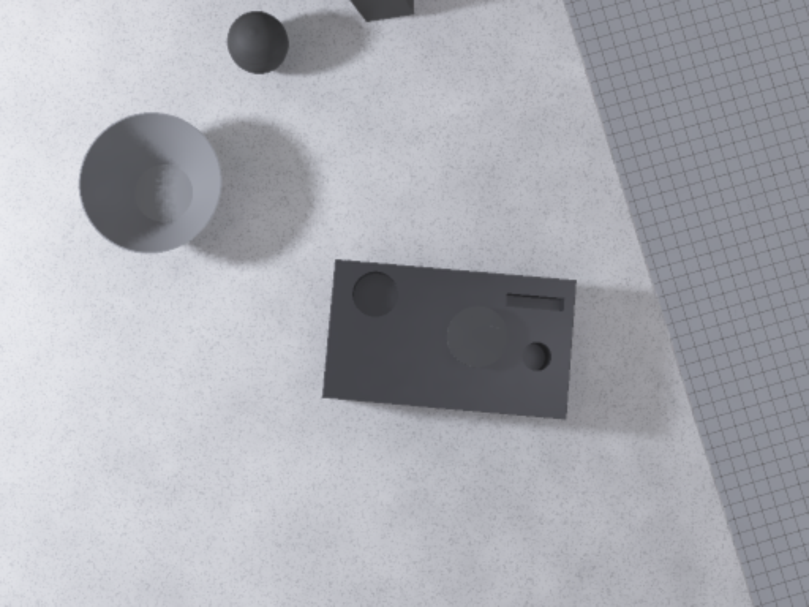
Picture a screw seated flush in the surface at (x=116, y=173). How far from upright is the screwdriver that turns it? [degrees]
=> 51
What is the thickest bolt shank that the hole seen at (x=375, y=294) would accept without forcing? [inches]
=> 1.2
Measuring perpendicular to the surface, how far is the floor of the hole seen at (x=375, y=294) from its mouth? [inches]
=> 0.5
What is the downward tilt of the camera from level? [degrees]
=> 85
